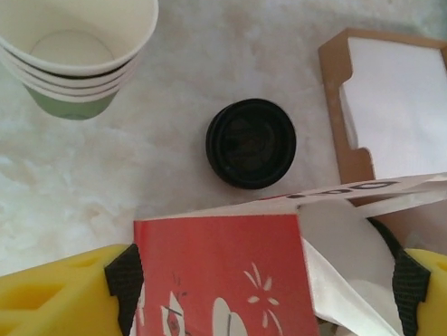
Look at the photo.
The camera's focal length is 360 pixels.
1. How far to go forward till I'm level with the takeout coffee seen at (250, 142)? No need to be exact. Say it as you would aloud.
Twenty-five centimetres.
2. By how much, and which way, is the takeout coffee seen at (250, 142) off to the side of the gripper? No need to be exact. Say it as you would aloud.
Two centimetres to the left.
